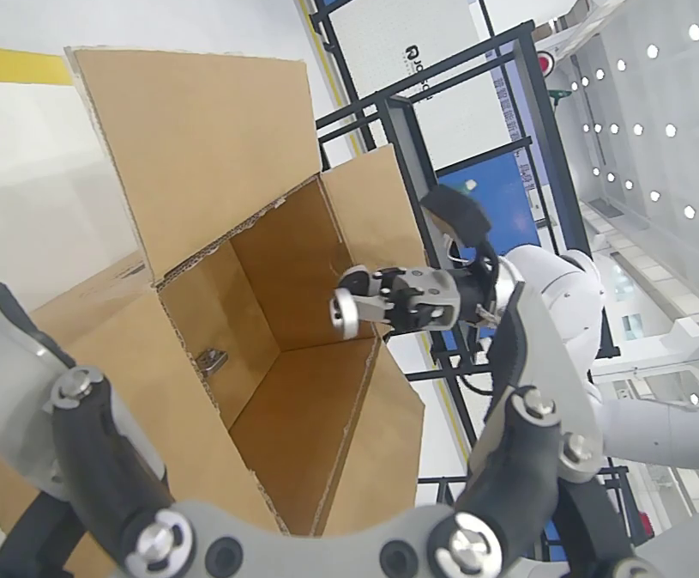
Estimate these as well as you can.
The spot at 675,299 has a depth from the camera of 509cm.
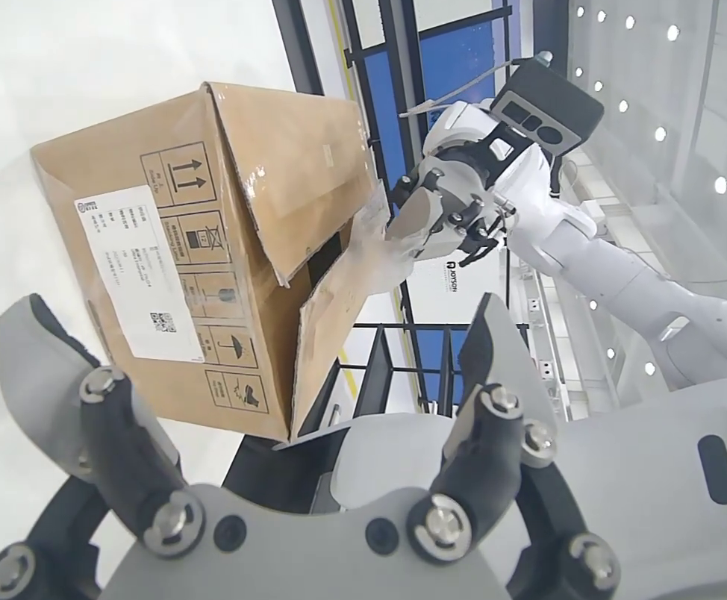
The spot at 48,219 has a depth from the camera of 22cm.
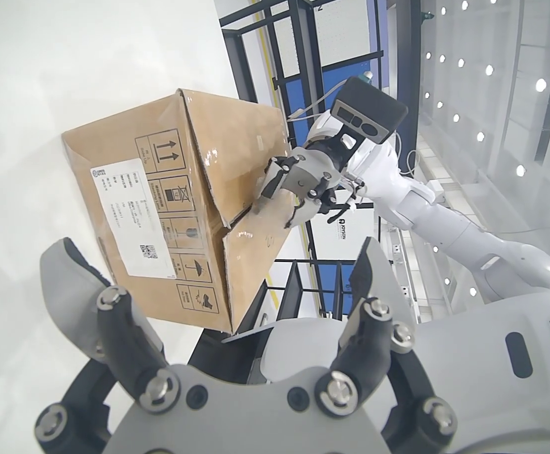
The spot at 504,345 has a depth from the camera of 35cm.
